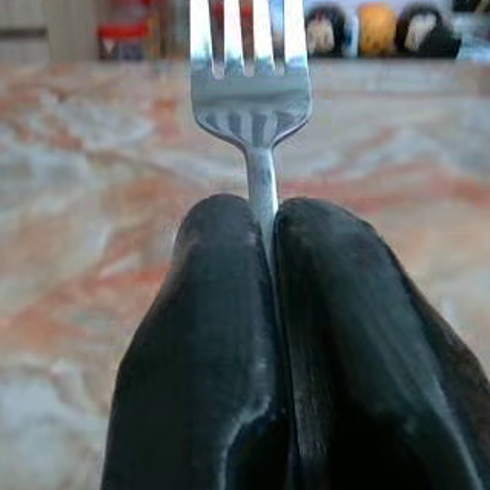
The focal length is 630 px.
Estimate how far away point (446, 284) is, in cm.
30.9
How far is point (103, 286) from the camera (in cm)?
32.2
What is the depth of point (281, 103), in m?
0.120
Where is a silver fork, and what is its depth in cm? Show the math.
Position in the image: (254, 109)
Opposite edges: (191, 95), (309, 83)
Size in pixels = √((309 − 191)² + (95 − 83)²) = 119 px
Real size ≈ 2.3 cm
Distance = focal length × real size ÷ size in pixels = 630 × 2.3 ÷ 119 = 12.2 cm
